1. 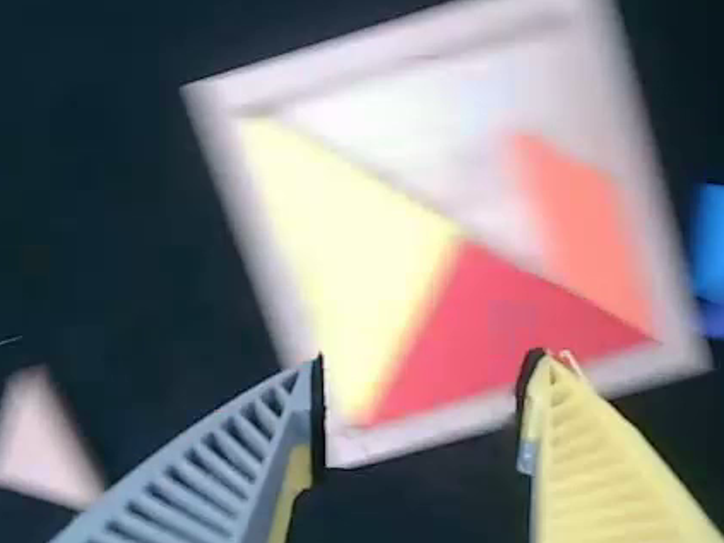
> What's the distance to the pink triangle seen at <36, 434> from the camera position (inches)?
about 9.5 in
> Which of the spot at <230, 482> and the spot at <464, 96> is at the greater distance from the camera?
the spot at <464, 96>
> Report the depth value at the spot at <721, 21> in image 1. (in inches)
about 9.5 in
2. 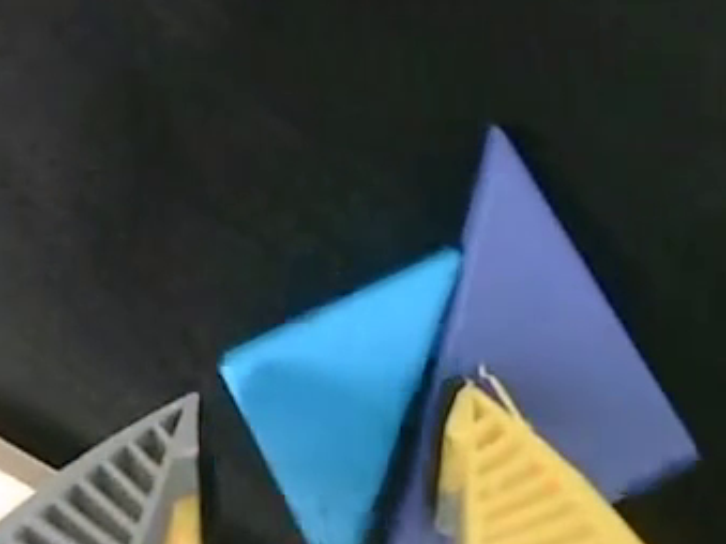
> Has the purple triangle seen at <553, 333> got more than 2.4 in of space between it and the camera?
yes
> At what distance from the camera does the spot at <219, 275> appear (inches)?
about 5.1 in
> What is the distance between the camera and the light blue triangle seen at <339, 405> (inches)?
about 4.9 in
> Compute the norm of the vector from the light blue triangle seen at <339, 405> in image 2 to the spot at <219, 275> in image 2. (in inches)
about 0.9 in
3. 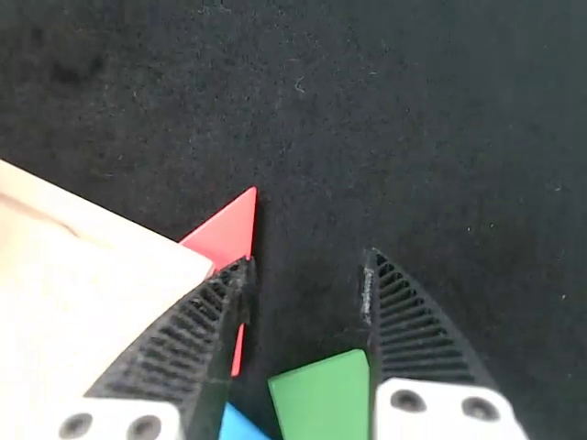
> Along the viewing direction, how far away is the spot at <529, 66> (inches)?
about 7.9 in
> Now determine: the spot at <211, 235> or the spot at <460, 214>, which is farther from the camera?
the spot at <460, 214>
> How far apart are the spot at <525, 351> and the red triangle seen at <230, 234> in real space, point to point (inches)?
about 4.9 in
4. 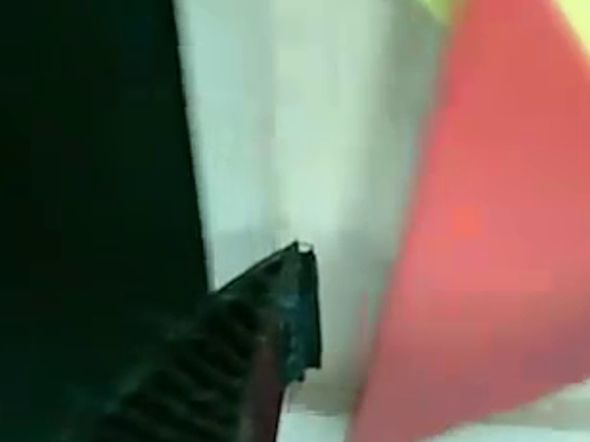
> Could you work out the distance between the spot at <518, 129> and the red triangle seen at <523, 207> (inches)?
about 0.5 in
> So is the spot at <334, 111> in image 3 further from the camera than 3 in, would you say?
yes
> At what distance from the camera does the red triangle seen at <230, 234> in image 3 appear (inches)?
about 5.9 in
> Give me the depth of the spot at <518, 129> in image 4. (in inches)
about 4.7 in
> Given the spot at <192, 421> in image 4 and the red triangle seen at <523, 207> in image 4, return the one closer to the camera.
the spot at <192, 421> in image 4
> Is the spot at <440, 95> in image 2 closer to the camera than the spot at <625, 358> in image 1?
yes
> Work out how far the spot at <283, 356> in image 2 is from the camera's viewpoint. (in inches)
about 4.8 in
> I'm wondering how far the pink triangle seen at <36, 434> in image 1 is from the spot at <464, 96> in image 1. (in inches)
about 6.6 in
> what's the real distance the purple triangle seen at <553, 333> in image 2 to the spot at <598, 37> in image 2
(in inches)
about 1.5 in
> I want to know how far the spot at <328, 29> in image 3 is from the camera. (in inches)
about 7.4 in
